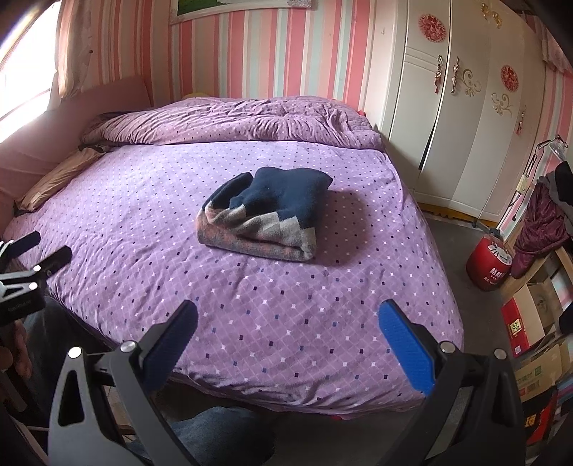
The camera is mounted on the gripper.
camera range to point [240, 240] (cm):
47
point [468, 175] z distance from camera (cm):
125
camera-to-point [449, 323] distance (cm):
35
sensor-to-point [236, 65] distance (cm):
151
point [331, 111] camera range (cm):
117
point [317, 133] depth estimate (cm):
103
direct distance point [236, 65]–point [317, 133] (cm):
128
